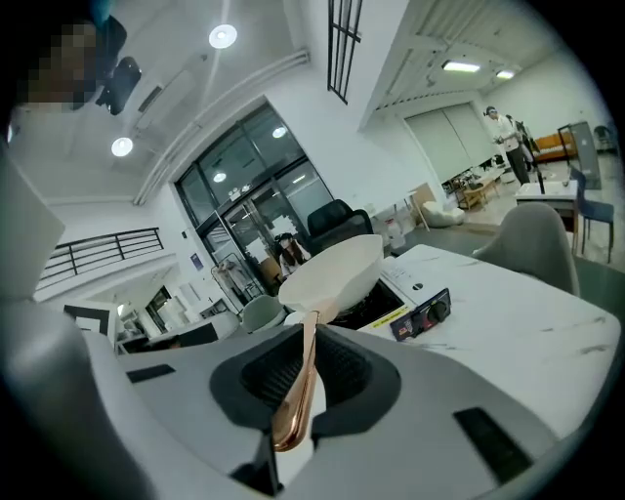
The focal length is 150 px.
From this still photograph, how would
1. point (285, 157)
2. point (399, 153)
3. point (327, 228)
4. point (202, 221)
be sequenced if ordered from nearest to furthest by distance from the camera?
point (327, 228) → point (399, 153) → point (285, 157) → point (202, 221)

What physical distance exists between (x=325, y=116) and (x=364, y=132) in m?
0.85

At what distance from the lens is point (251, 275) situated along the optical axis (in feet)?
11.30

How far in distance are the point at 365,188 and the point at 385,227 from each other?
0.82 m

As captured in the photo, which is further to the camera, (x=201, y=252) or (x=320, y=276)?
(x=201, y=252)

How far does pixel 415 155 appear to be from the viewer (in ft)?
7.55

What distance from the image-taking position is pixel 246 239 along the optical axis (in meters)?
3.42

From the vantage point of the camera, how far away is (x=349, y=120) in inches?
91.01

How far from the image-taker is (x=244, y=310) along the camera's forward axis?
1161mm

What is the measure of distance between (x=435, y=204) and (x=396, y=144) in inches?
55.63

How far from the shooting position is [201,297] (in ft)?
11.43

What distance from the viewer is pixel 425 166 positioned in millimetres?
2320

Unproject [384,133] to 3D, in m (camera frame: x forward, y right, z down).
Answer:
(2.290, 1.500, -2.394)

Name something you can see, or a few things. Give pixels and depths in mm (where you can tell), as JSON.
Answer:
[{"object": "pan", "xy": [332, 273], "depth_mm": 456}, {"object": "handle", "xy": [301, 391]}, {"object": "stove", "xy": [369, 309], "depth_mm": 308}]

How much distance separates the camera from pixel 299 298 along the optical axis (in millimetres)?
396

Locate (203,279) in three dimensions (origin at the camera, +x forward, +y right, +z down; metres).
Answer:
(3.369, -2.767, 0.705)

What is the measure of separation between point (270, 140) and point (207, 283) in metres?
3.88

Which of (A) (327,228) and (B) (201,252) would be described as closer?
(A) (327,228)
